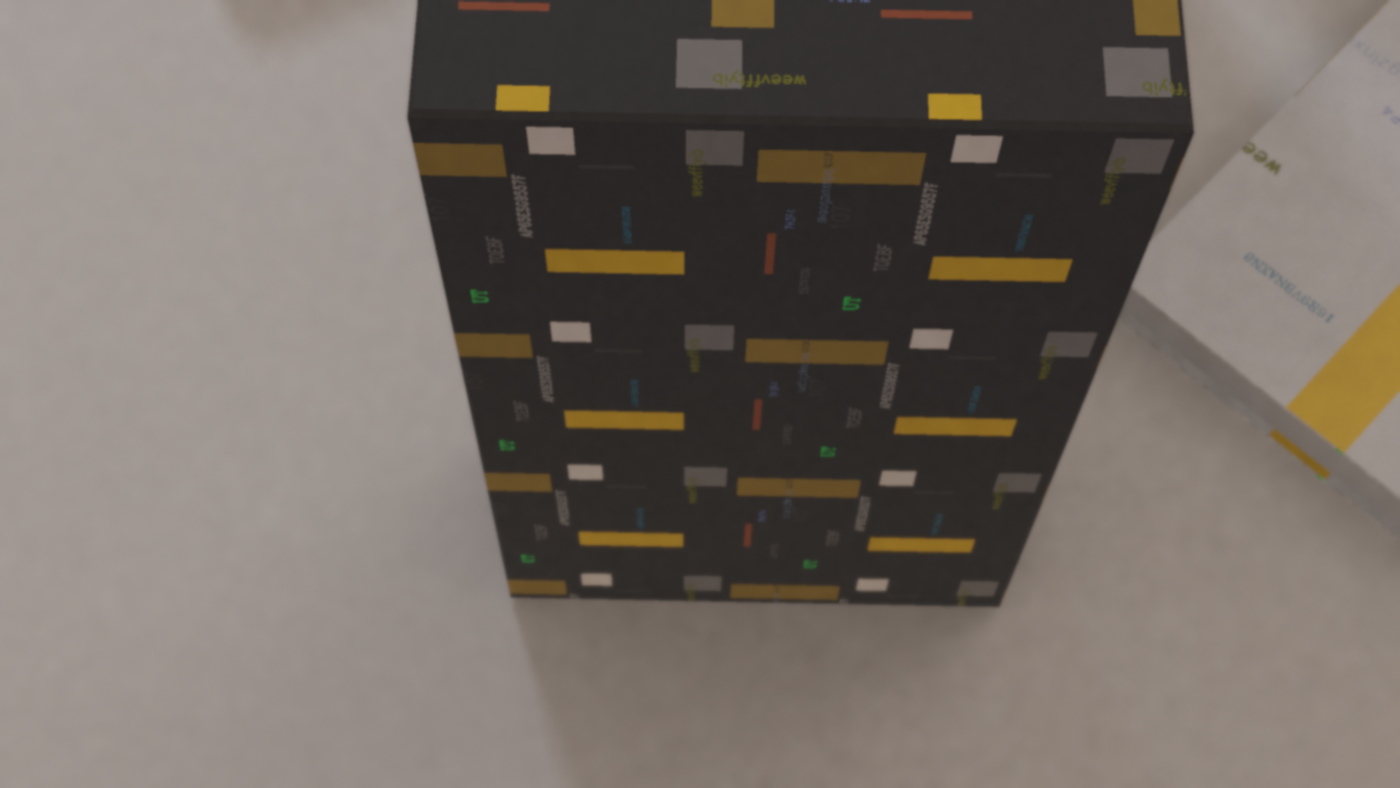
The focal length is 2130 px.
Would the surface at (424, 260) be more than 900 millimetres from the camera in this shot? No
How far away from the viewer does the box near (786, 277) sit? 289 millimetres, roughly.
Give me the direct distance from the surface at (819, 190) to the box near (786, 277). About 24 millimetres apart.
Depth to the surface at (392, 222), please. 445 millimetres, roughly.
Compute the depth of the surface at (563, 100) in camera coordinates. Roughly 255 millimetres from the viewpoint.
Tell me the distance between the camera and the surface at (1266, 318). About 421 millimetres.
